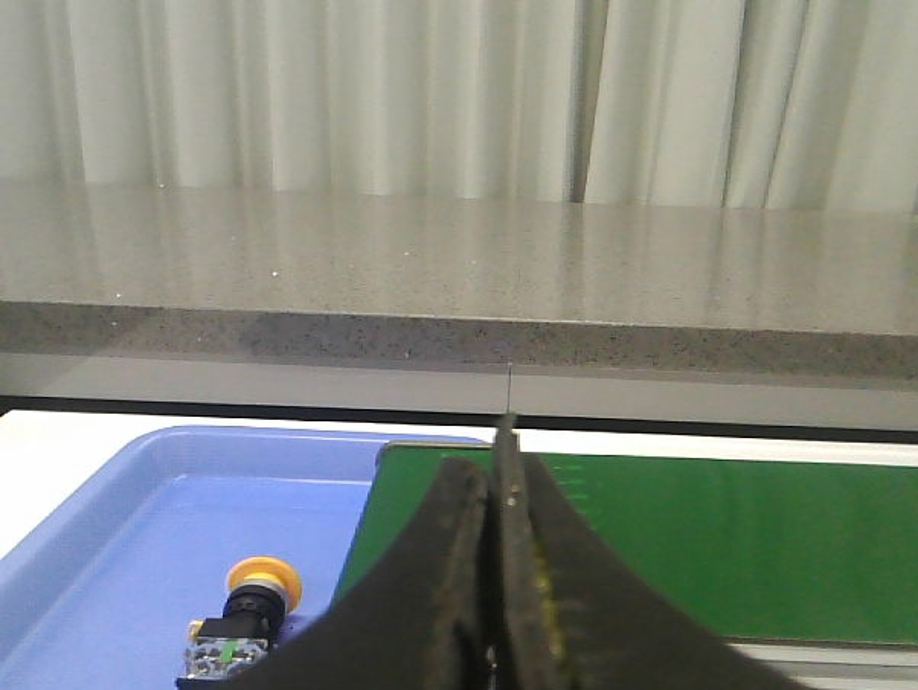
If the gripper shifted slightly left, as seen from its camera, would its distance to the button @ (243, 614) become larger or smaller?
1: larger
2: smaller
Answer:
2: smaller
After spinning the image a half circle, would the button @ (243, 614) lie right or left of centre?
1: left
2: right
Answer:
2: right
